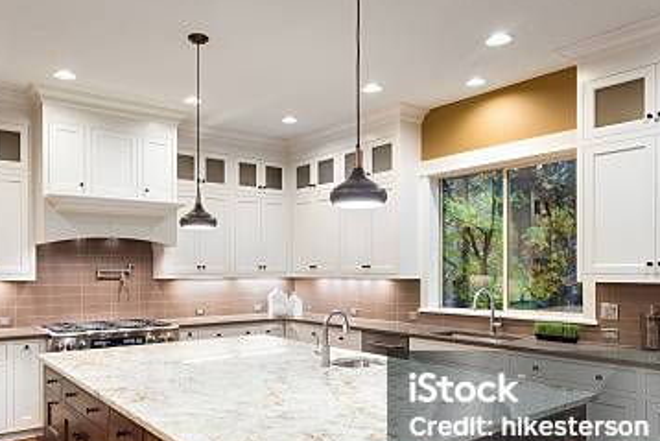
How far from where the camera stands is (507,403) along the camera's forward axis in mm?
2099

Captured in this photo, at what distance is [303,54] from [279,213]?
2742mm

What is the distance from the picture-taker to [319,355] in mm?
3125

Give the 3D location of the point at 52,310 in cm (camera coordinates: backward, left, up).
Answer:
(-485, 258, -84)

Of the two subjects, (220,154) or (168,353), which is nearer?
(168,353)

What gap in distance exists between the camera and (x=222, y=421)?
1797 millimetres

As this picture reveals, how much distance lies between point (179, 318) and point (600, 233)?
13.1 feet

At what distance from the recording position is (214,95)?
15.6 ft

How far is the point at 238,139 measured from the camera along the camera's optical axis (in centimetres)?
610

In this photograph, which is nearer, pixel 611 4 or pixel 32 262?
pixel 611 4

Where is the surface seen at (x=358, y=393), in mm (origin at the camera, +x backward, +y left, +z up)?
(-2249, -117, -727)

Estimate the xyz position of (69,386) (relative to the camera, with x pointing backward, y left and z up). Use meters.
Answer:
(-2.74, 1.38, -0.88)

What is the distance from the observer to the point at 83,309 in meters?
5.03

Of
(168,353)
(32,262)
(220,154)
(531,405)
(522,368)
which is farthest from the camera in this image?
(220,154)

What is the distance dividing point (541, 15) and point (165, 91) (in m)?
2.84

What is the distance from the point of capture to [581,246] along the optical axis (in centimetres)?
389

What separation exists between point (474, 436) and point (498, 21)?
264 cm

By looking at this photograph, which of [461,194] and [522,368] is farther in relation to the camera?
[461,194]

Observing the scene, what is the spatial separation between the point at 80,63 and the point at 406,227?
9.97 ft

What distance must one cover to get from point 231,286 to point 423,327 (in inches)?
93.3

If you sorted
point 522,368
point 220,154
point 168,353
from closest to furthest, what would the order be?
point 168,353, point 522,368, point 220,154

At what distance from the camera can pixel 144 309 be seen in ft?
17.9

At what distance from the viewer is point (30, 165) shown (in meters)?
4.64
